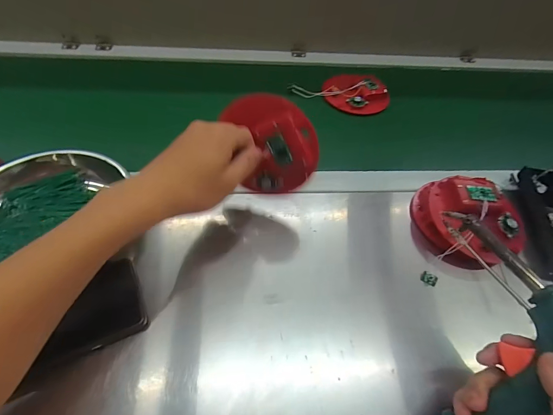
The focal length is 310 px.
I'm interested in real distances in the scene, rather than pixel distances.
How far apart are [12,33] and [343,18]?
1.150 m

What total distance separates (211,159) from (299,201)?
0.172 m

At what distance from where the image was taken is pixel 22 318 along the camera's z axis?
222 mm

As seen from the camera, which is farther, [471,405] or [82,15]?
[82,15]

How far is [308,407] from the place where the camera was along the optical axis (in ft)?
1.383

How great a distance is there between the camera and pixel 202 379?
1.408 ft

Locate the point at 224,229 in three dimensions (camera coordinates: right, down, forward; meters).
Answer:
(-0.081, 0.034, 0.487)

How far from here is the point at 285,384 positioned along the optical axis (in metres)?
0.438

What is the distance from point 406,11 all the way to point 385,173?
96.7cm

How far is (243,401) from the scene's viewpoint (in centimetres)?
42.7

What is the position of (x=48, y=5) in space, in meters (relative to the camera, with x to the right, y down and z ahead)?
(-0.739, -0.653, 1.010)

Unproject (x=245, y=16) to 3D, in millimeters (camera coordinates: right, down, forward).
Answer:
(-134, -807, 1322)

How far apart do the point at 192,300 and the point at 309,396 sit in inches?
8.27

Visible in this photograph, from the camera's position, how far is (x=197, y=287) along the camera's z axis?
0.465 m

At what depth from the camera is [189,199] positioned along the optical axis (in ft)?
0.897

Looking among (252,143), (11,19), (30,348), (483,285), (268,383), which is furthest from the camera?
(11,19)

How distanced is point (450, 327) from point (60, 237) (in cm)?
44.5

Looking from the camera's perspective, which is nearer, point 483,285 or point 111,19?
point 483,285

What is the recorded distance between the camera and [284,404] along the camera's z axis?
0.426 metres

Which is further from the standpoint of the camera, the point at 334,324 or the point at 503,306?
the point at 334,324

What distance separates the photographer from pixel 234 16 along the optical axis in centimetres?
133.4

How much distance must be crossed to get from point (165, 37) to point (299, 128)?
4.081 feet

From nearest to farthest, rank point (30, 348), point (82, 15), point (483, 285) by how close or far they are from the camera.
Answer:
point (30, 348)
point (483, 285)
point (82, 15)
